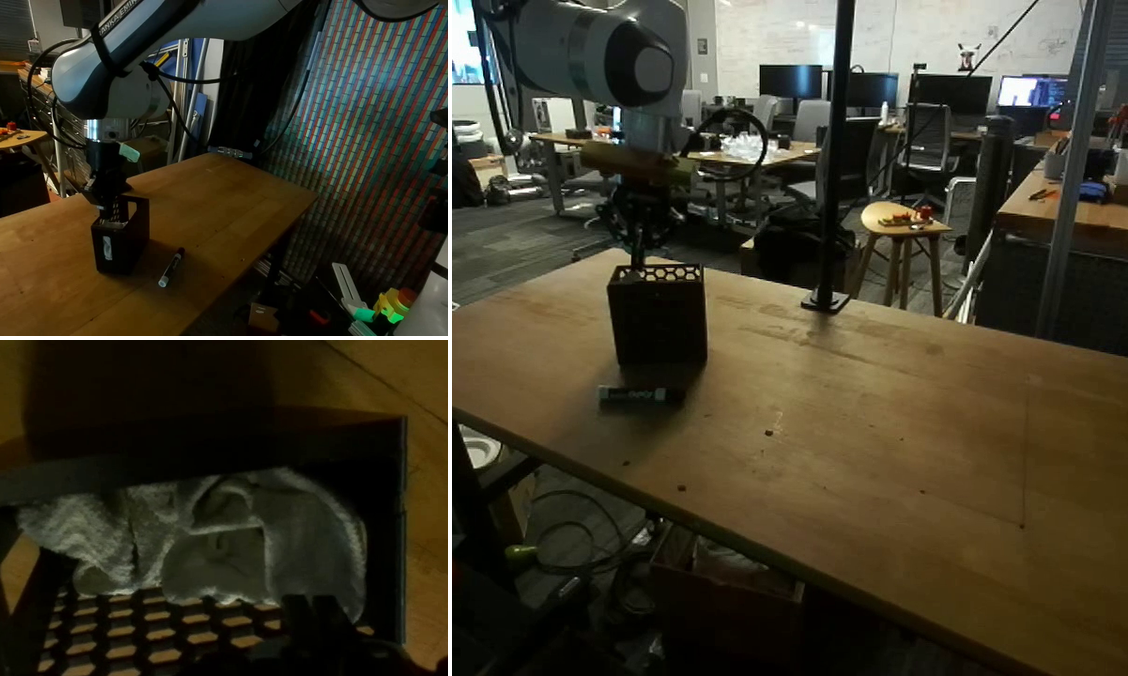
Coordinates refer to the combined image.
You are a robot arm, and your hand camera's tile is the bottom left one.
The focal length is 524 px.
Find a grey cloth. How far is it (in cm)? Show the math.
Pixel: (312, 544)
Edge pixels: (16, 515), (366, 549)
Size in the image = √((366 - 16)² + (549 - 515)²) = 352 px
Actual size ≈ 12.6 cm
Distance = focal length · actual size / size in the image = 524 · 12.6 / 352 = 18.8 cm
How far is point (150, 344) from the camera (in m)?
0.261
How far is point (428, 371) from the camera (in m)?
0.289
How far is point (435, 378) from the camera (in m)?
0.291
